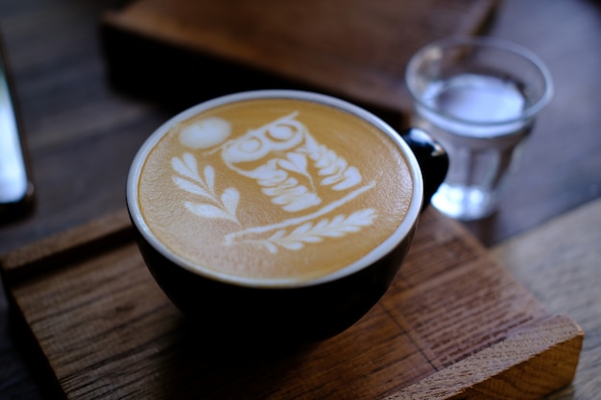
In terms of distance from the camera, does the glass of water at column 476, row 113 exceed the cup handle? Write 1 for yes and 0 for no.
1

Give me the direct distance from the cup handle at column 427, row 160 to the cup rim at column 276, row 282. I need it in millimetres.
90

Estimate the true distance between the glass of water at column 476, row 113 and the coffee cup at column 279, row 211. I need it in millimetres.
169

